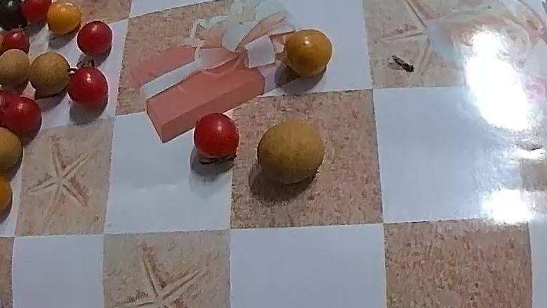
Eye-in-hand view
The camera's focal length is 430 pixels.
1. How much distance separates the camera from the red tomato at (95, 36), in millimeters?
207 mm.
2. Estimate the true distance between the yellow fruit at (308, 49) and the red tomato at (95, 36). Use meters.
Looks like 0.122 m.
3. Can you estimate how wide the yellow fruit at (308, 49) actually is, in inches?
Roughly 0.9 in.
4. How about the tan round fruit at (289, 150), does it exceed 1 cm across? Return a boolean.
true
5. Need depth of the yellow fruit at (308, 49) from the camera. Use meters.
It's roughly 0.182 m from the lens.
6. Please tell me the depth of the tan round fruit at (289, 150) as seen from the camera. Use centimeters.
I'd estimate 17.0 cm.
